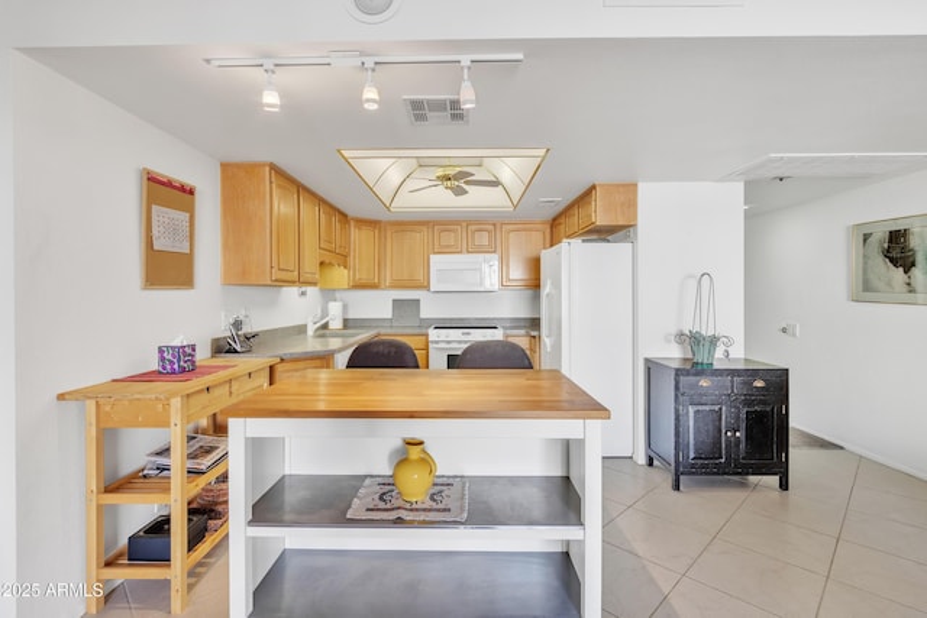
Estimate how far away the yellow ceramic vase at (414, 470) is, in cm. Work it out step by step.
Opposite edges: (414, 438), (414, 503)
Actual size ≈ 20.8 cm
Apparent size = 503 − 438 = 65 px
Focal length ≈ 430 px
Distance from the camera = focal length × actual size / apparent size = 430 × 20.8 / 65 = 137.6 cm
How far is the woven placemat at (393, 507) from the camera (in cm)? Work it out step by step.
Opposite edges: (351, 500), (468, 500)
Actual size ≈ 38.2 cm
Apparent size = 468 − 351 = 117 px
Distance from the camera = focal length × actual size / apparent size = 430 × 38.2 / 117 = 140.4 cm
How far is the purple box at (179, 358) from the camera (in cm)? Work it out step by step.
Opposite edges: (157, 358), (196, 358)
Actual size ≈ 19.5 cm
Apparent size = 196 − 157 = 39 px
Distance from the camera = focal length × actual size / apparent size = 430 × 19.5 / 39 = 215.0 cm
